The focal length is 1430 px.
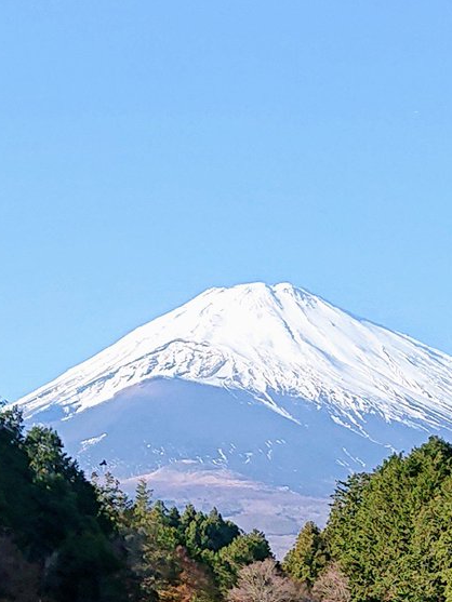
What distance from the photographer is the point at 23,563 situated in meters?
64.3

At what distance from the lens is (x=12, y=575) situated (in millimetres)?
60608

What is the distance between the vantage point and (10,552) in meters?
63.2

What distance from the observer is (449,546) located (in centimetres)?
7878

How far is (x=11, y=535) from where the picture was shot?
75.1m
